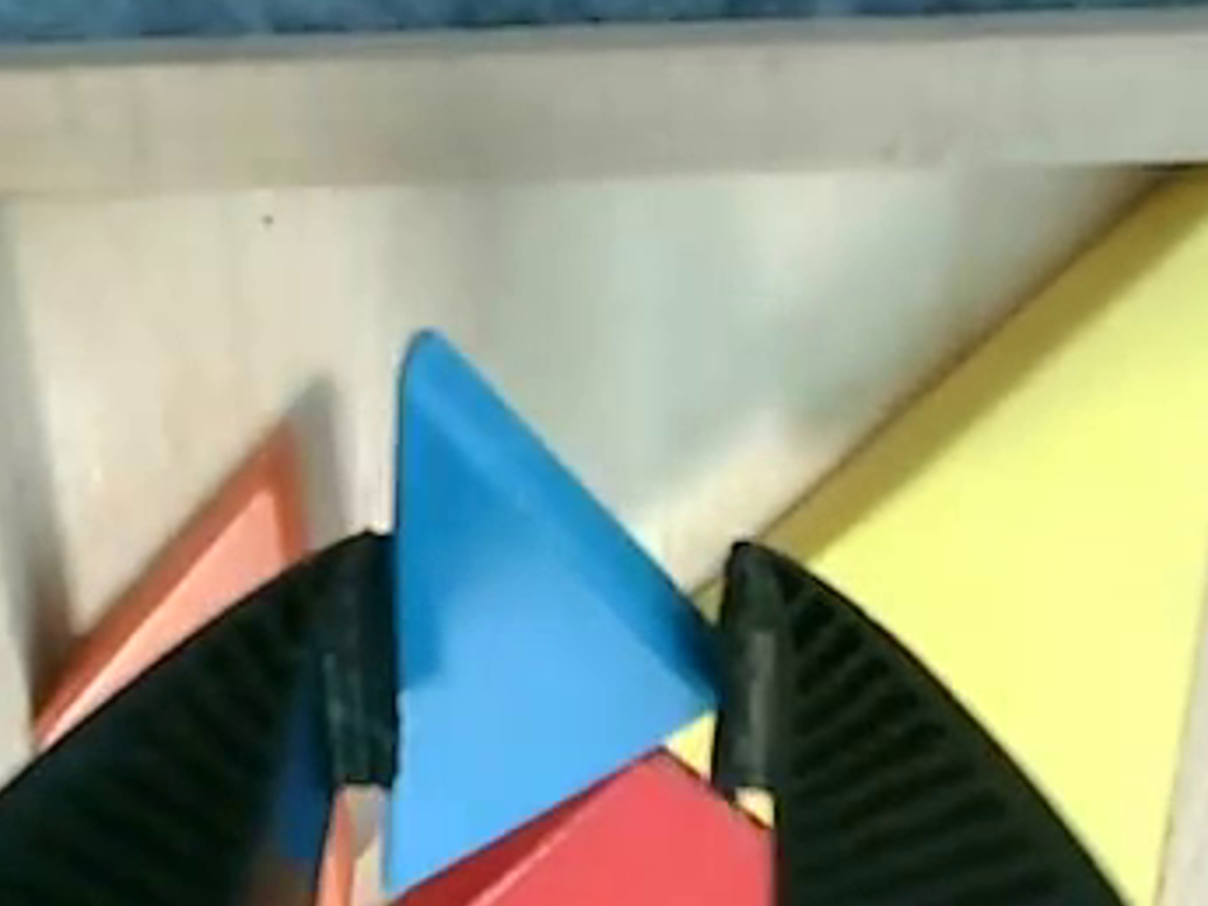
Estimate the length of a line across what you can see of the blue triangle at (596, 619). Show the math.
Physical size: about 2.3 cm
Endpoints: (394, 613), (705, 623)
Size in pixels = sqrt((705 - 394)^2 + (623 - 613)^2) = 311 px
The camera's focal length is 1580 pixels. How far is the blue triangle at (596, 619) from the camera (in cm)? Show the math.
Distance from the camera = focal length * physical size / size in pixels = 1580 * 2.3 / 311 = 11.7 cm
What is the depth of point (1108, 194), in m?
0.127
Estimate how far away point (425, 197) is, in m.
0.126
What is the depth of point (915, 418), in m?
0.134
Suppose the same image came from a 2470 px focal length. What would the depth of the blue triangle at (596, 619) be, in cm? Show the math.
Distance from the camera = focal length * physical size / size in pixels = 2470 * 2.3 / 311 = 18.3 cm
